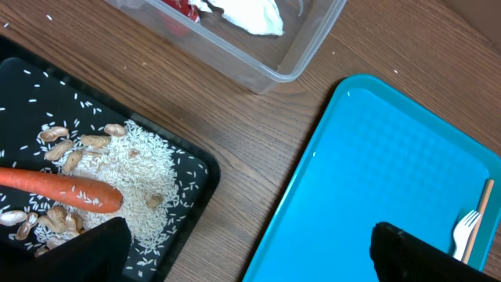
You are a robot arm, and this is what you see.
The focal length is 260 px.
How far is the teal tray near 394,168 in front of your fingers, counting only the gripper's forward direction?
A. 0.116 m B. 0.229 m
B
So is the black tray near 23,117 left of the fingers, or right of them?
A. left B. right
A
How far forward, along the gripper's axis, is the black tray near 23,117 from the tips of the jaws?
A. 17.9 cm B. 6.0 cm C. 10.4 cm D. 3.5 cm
A
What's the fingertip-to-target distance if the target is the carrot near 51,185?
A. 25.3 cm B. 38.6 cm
A
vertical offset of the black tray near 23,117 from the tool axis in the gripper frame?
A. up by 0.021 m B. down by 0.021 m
B
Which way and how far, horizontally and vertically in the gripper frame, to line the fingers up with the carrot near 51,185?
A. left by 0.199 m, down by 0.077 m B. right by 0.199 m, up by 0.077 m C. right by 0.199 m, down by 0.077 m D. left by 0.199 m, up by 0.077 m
A
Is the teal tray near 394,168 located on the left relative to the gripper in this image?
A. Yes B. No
B
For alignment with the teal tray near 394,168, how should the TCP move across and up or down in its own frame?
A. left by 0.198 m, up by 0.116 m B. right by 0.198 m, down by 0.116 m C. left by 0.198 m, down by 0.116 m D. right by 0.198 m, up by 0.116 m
B
